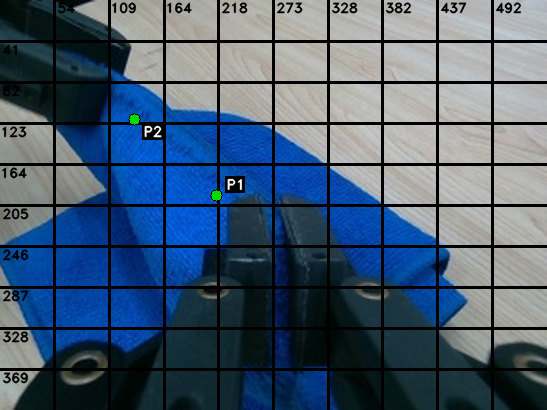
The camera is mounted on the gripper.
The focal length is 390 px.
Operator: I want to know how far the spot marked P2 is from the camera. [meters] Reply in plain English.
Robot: It's roughly 0.131 meters from the lens.
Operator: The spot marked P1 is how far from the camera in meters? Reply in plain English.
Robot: Roughly 0.106 meters from the viewpoint.
